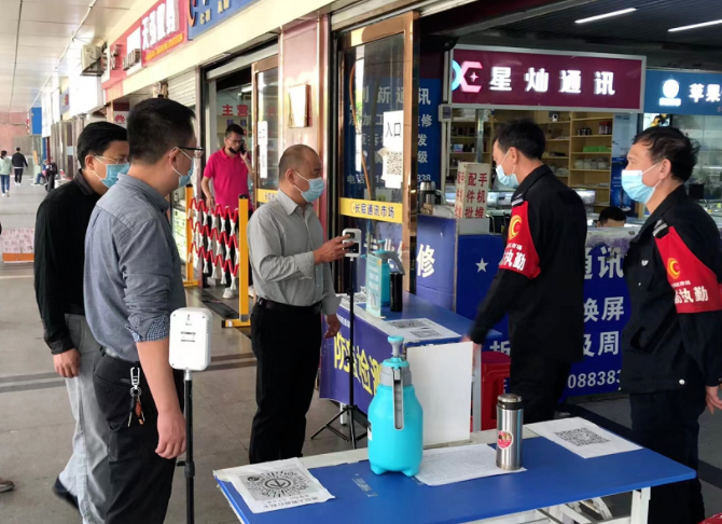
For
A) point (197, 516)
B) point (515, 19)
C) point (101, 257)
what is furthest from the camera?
point (515, 19)

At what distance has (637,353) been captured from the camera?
227 centimetres

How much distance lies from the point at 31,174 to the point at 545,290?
149ft

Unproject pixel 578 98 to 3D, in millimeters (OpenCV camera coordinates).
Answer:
(1927, -1449, 6332)

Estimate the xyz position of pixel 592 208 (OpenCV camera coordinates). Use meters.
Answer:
(3.11, -0.72, 9.59)

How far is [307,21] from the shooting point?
15.4 ft

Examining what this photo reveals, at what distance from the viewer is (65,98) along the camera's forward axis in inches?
754

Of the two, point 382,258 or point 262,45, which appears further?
point 262,45

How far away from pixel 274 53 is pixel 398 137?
2.19 m

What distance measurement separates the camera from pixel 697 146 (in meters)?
2.43

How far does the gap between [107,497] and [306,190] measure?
1407 mm

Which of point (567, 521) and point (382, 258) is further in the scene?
point (382, 258)

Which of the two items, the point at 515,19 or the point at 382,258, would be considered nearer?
the point at 382,258

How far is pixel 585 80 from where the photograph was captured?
6312mm

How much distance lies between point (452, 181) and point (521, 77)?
1.76 meters

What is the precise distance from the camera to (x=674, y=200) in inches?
88.7

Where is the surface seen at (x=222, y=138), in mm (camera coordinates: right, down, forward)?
(-1775, -1582, 9148)

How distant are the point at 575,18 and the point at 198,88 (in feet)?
13.0

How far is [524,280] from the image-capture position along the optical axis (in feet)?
8.38

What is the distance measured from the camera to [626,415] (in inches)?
161

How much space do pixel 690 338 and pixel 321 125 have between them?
9.96ft

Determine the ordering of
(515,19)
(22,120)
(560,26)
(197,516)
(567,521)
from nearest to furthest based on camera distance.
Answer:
(567,521)
(197,516)
(515,19)
(560,26)
(22,120)

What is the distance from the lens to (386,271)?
11.5 ft
